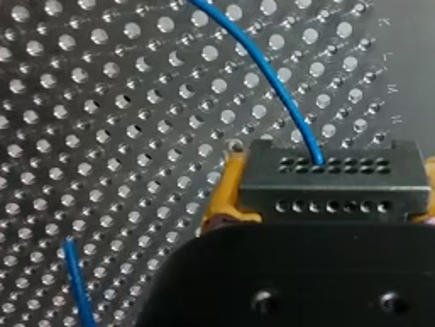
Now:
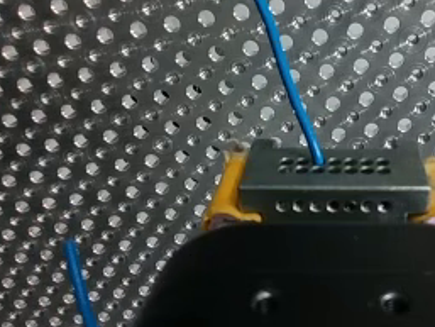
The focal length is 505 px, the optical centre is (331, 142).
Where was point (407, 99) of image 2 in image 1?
[329, 105]
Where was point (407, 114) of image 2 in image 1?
[330, 120]
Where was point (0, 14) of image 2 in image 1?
out of view
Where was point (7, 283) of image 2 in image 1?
out of view
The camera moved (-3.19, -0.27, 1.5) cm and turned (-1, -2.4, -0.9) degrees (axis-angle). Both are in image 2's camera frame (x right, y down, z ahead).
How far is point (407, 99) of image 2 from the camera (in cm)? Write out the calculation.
Same point in image 1: (329, 105)
Lens distortion: small
Corrected for the turn = (329, 105) rotated by (1, 2.4, 0.9) degrees = (351, 96)
Parallax in x = 351 − 407 = -56 px
Pixels from centre = 351 − 331 = 20 px
Depth = (focal length × move right − pixels from centre × move ahead) / parallax = (505 × (-3.19) − 20 × 1.5) / (-56) = (-1610.95 − 30) / (-56) = -1640.95 / (-56) = 29.3 cm
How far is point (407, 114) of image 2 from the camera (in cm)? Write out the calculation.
Same point in image 1: (330, 120)
Lens distortion: small
Corrected for the turn = (330, 120) rotated by (1, 2.4, 0.9) degrees = (352, 111)
Parallax in x = 352 − 407 = -55 px
Pixels from centre = 352 − 331 = 21 px
Depth = (focal length × move right − pixels from centre × move ahead) / parallax = (505 × (-3.19) − 21 × 1.5) / (-55) = (-1610.95 − 31.5) / (-55) = -1642.45 / (-55) = 29.9 cm
